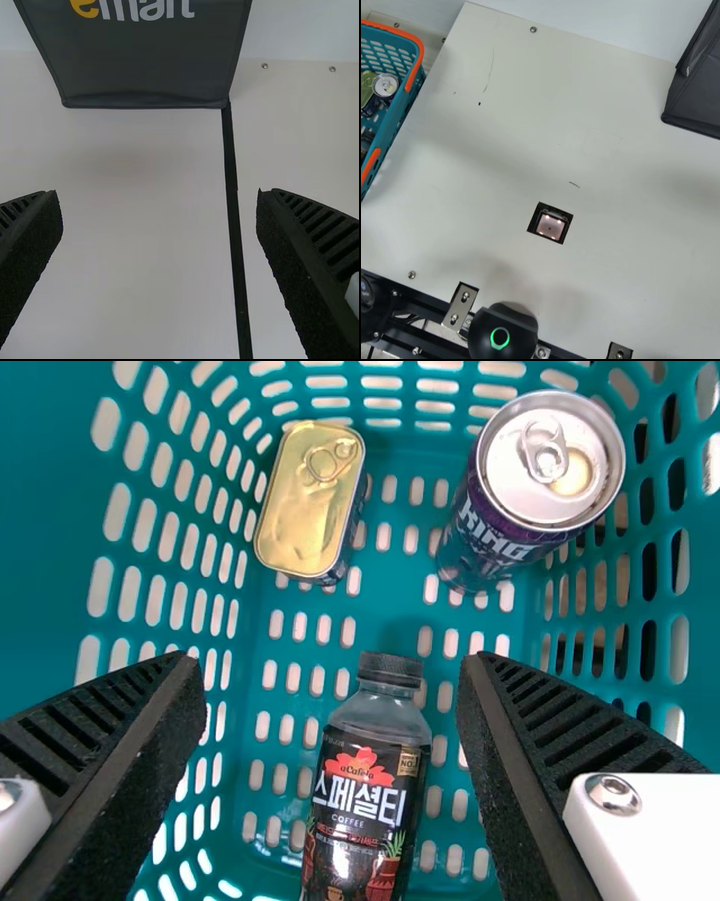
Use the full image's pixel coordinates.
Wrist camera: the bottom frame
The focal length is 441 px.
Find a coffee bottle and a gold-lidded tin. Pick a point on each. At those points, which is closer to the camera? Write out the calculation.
Coffee bottle: pixel (367, 800), depth ≈ 24.1 cm
Gold-lidded tin: pixel (309, 498), depth ≈ 28.0 cm
Compare the depths: 24.1 < 28.0
Closer to the camera: coffee bottle
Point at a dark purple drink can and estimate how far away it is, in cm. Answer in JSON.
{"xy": [546, 461], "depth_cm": 16.7}
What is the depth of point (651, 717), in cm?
17.5
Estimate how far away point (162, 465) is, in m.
0.220
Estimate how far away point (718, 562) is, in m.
0.149
